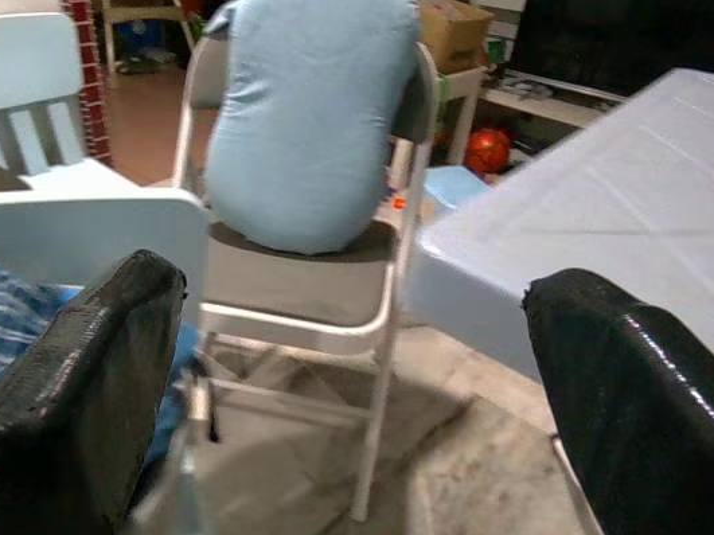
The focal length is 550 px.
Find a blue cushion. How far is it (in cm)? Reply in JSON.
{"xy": [309, 89], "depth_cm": 85.6}
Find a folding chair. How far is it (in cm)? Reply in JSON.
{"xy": [318, 280], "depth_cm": 84.9}
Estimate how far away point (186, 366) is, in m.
0.422
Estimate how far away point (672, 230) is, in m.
0.347
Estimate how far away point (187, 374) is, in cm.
42.7
